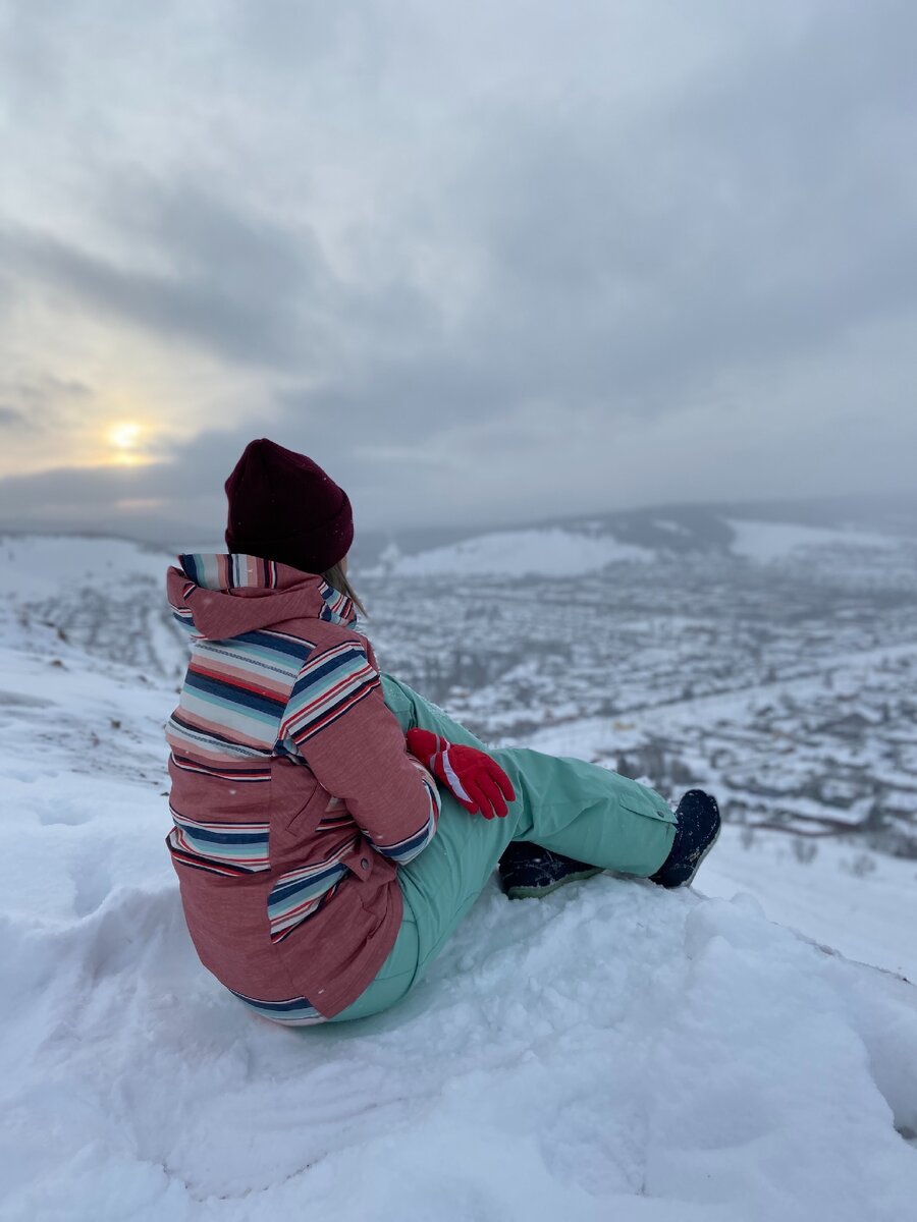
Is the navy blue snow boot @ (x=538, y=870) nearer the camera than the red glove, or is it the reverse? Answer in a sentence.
The nearer one is the red glove.
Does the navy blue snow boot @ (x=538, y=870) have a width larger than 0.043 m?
Yes
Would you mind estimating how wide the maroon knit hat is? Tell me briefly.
Close to 0.195 m.
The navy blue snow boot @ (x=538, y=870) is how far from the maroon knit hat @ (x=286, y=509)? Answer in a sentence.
I'd say 0.800 m.
